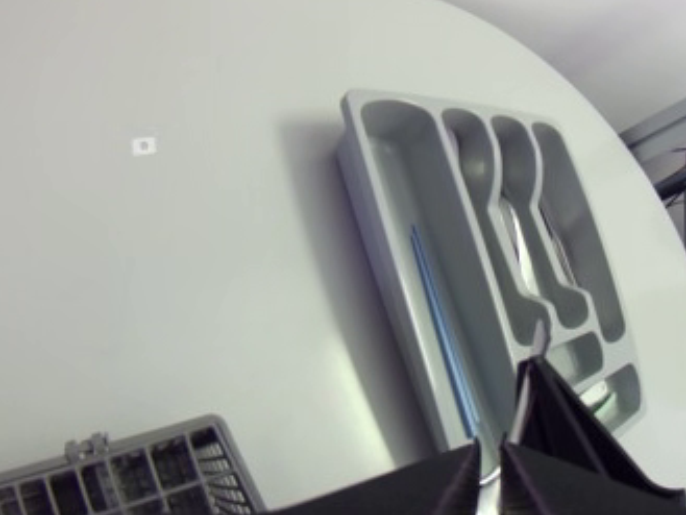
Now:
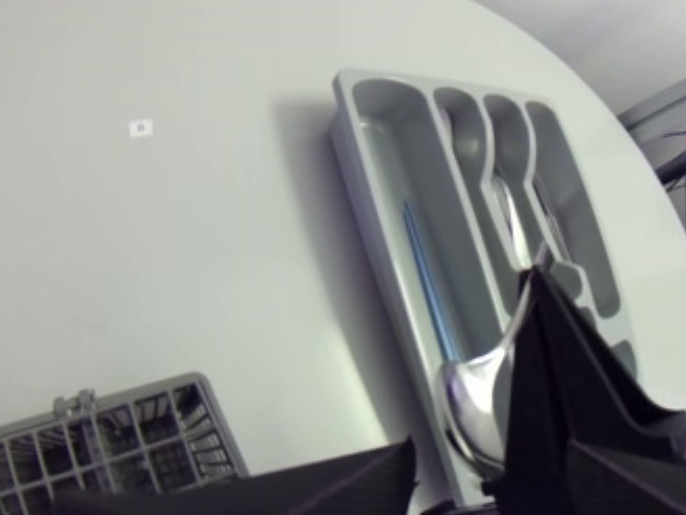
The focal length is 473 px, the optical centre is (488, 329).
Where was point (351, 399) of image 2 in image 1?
[358, 425]
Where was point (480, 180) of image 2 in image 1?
[487, 203]
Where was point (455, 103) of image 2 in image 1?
[463, 124]
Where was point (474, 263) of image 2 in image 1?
[482, 287]
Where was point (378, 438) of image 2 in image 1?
[386, 463]
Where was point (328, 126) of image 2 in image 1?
[335, 145]
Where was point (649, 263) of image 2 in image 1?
[651, 283]
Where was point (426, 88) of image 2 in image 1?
[434, 109]
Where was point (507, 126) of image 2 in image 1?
[514, 146]
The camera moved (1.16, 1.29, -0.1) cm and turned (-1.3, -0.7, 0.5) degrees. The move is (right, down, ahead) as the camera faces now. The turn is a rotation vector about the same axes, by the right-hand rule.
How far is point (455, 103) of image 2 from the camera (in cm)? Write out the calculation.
Match in image 1: (463, 124)
Lens distortion: too large to triangulate
Depth by eye: about 41.8 cm
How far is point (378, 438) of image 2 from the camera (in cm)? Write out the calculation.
Match in image 1: (386, 463)
Lens distortion: too large to triangulate
Depth by eye: about 33.5 cm
